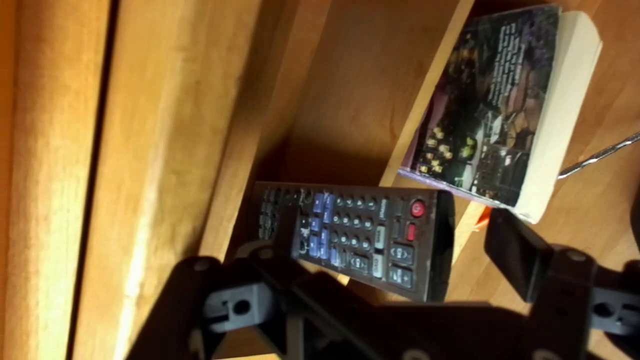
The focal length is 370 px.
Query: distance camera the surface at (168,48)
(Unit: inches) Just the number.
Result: 3.3
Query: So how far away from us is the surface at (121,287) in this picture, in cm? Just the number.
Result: 11.0
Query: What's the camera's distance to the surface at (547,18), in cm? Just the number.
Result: 18.1
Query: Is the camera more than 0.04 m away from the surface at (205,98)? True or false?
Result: true
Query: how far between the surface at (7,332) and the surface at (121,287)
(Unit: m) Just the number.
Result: 0.061
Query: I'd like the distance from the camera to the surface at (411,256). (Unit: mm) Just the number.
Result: 162
